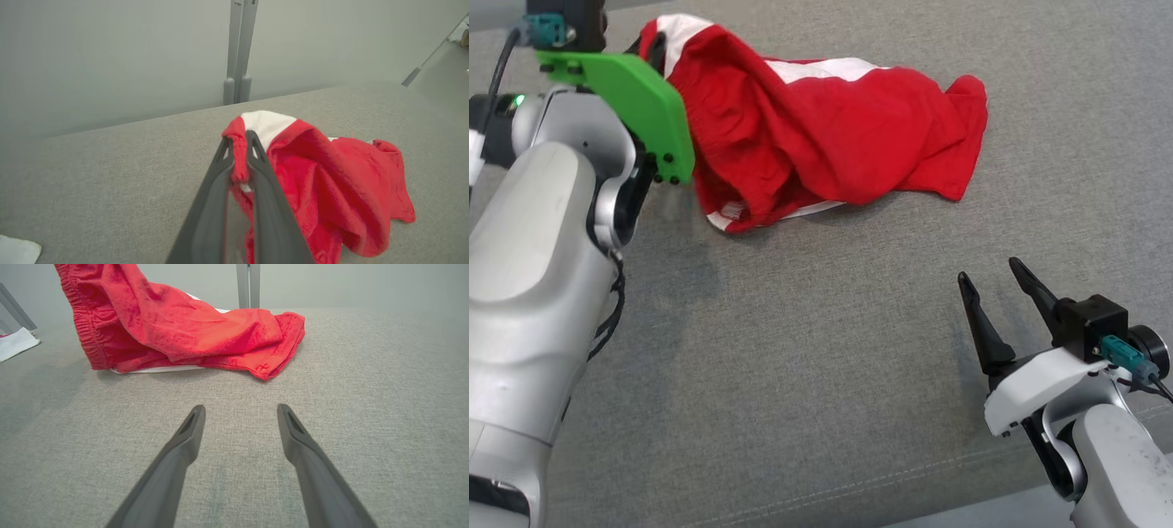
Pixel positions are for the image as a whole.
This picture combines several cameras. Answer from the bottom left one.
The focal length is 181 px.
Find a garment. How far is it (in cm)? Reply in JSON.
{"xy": [183, 326], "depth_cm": 20.4}
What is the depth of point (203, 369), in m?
0.227
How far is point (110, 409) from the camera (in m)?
0.195
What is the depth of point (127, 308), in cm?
17.9
